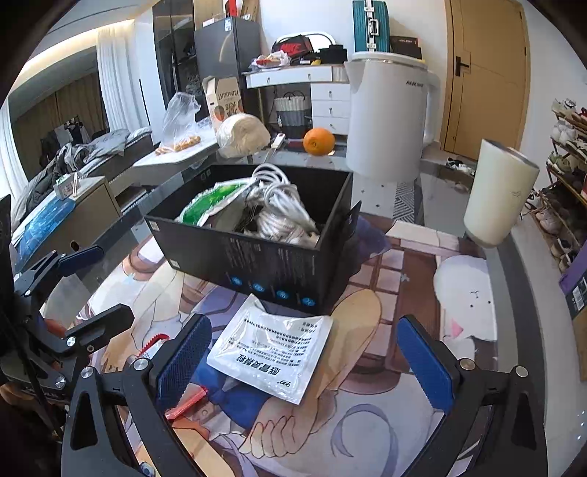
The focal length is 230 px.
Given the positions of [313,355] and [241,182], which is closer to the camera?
[313,355]

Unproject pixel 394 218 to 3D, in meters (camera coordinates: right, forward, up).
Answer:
(0.118, 0.277, 0.047)

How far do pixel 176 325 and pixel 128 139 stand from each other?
1.981m

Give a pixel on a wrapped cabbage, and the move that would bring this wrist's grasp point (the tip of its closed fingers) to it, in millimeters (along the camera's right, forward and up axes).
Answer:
[242, 134], offset (-142, 319, 310)

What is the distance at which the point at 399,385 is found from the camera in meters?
0.132

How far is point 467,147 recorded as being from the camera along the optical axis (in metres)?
1.667

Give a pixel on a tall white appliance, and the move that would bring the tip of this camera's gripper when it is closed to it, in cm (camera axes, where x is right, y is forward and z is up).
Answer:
(389, 117), offset (13.1, 15.6, 24.8)

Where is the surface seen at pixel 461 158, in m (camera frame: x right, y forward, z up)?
(1.583, 1.712, 0.968)

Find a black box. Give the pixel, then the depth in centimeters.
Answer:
[264,257], 14.8 centimeters

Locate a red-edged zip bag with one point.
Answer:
(183,402)

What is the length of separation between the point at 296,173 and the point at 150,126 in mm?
3583

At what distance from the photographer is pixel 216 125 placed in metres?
1.030

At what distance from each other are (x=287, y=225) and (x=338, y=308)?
0.082 meters

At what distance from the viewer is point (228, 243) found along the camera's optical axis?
5.99 inches

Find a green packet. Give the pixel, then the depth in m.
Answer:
(215, 202), 0.193 m

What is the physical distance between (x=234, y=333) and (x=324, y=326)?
0.069 metres

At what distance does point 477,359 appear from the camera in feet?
0.436

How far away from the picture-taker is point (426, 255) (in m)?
0.223

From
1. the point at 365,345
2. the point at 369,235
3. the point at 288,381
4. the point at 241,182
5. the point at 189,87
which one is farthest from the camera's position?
the point at 189,87

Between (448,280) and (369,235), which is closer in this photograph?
(448,280)

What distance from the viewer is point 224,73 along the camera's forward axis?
1.570m

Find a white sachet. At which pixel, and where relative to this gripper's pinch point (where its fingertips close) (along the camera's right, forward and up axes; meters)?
(272,352), offset (-0.023, 0.013, -0.031)

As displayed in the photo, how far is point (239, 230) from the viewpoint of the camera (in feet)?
0.695
